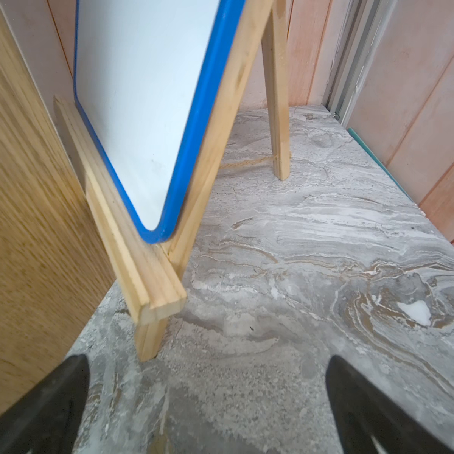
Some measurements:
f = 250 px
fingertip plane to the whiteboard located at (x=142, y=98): 7.0 cm
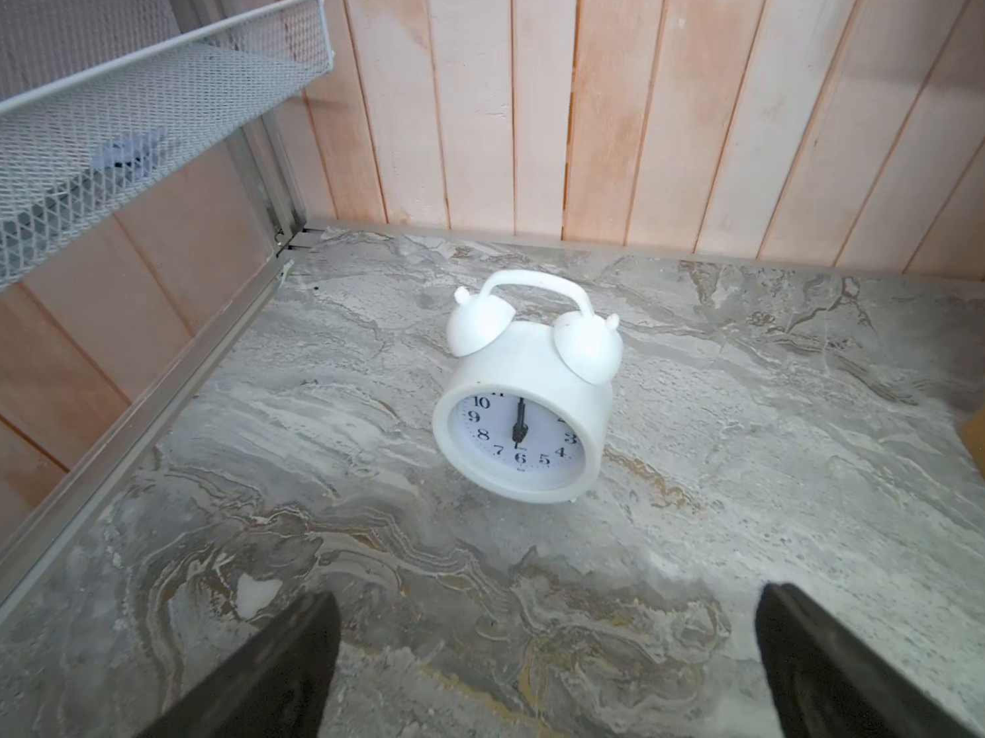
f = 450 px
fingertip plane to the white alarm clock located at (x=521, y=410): 11.2 cm
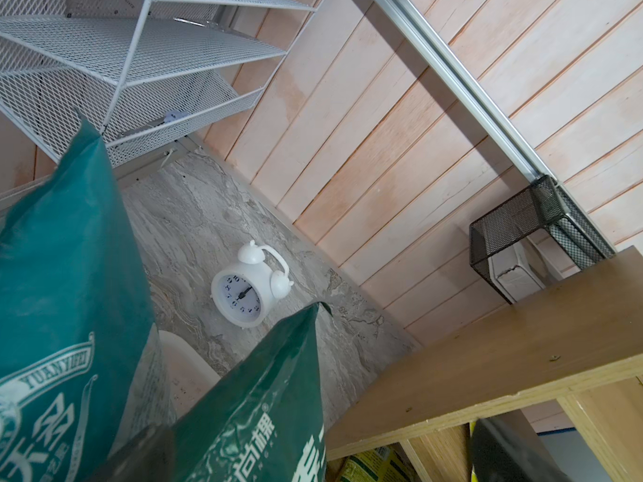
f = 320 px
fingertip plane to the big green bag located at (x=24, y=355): 1.6 cm
